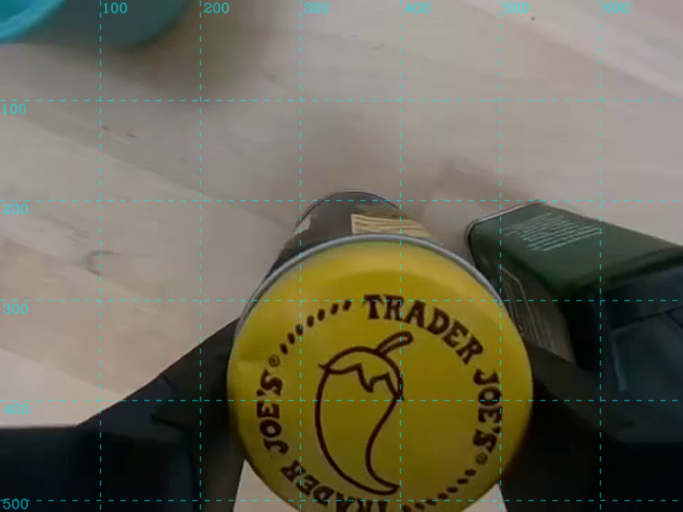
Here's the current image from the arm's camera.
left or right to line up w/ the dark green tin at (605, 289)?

right

